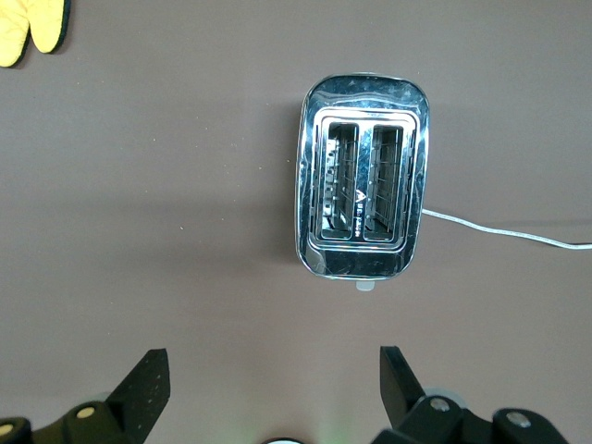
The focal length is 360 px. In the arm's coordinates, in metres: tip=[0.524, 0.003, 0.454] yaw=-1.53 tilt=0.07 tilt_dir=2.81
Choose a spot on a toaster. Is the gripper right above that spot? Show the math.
Toaster: pixel (363, 191)
Where the gripper would land: (295, 211)
Error right in the picture ≈ 0.085 m
Error up in the picture ≈ 0.050 m
Picture right, in the arm's axes = (cos(yaw), sin(yaw)) = (cos(-1.53), sin(-1.53)) = (0.041, -0.999)
Picture up, in the arm's axes = (-sin(yaw), cos(yaw)) = (0.999, 0.041)
Move = error right × picture right + error up × picture up = 0.085 × (0.041, -0.999) + 0.050 × (0.999, 0.041) = (0.053, -0.083) m
Target = tip + move = (0.524, 0.003) + (0.053, -0.083) = (0.577, -0.080) m
Distance to move = √(0.053² + (-0.083)²) = 0.098 m
Lined up (within 0.02 m)? 0.098 ≥ 0.02, so no
